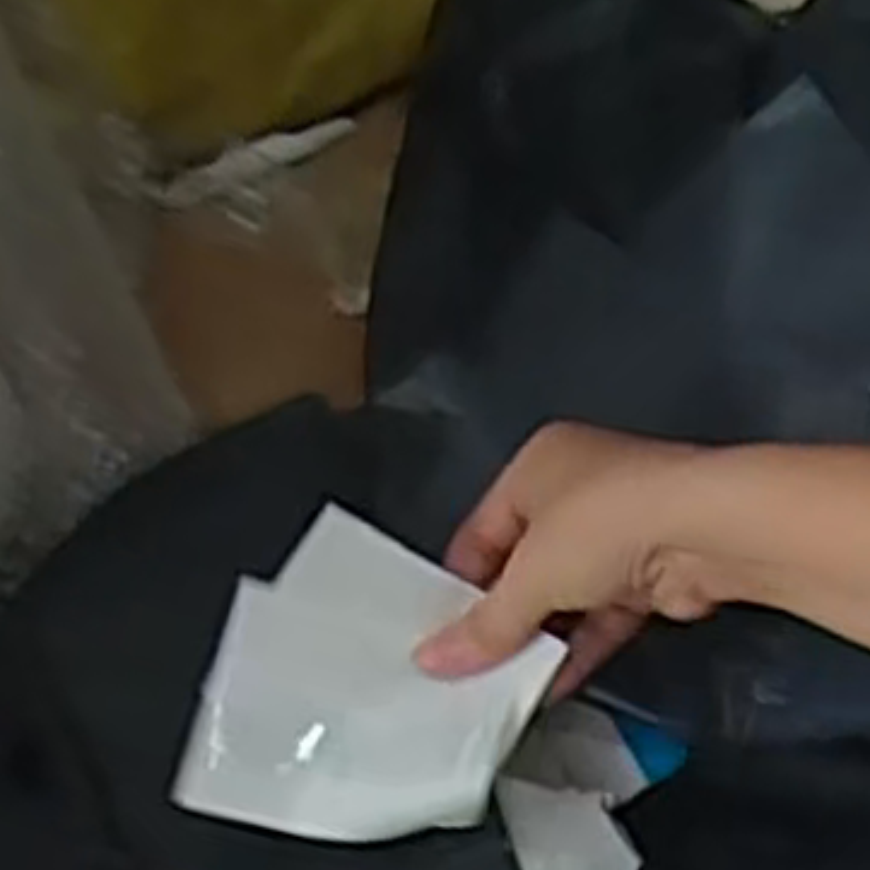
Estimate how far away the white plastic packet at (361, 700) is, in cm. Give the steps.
Endpoints: (364, 520), (206, 818)
Real size: about 11.4 cm
Size in pixels = sqrt((364 - 206)^2 + (818 - 520)^2) = 337 px
Focal length: about 1730 px
Distance = focal length * real size / size in pixels = 1730 * 11.4 / 337 = 58.5 cm
